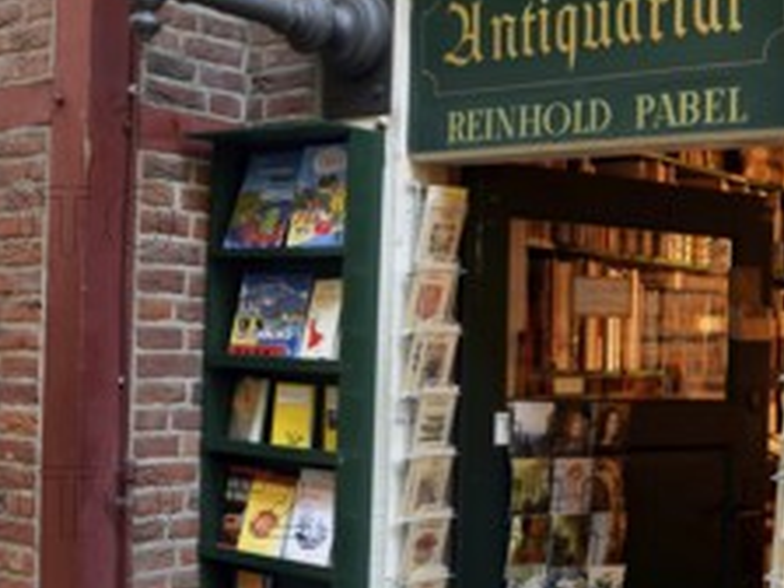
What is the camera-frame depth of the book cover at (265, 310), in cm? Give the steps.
Edge pixels: (270, 272), (270, 358)
Actual span across the line of sight: about 26.9 cm
Span in pixels = 358 - 272 = 86 px
Focal length: about 1340 px
Distance from the camera = focal length * actual span / span in pixels = 1340 * 26.9 / 86 = 419.1 cm
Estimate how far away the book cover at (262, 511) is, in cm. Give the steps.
Edge pixels: (274, 476), (258, 555)
Actual span across the line of sight: about 25.3 cm
Span in pixels = sqrt((274 - 258)^2 + (555 - 476)^2) = 81 px
Distance from the camera = focal length * actual span / span in pixels = 1340 * 25.3 / 81 = 418.5 cm
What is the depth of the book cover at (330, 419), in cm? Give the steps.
Edge pixels: (331, 384), (328, 453)
Actual span across the line of sight: about 21.0 cm
Span in pixels = sqrt((331 - 328)^2 + (453 - 384)^2) = 69 px
Distance from the camera = focal length * actual span / span in pixels = 1340 * 21.0 / 69 = 407.8 cm
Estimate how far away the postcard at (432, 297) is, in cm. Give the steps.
Edge pixels: (432, 266), (432, 323)
Actual span across the line of sight: about 17.0 cm
Span in pixels = 323 - 266 = 57 px
Distance from the camera = focal length * actual span / span in pixels = 1340 * 17.0 / 57 = 399.6 cm
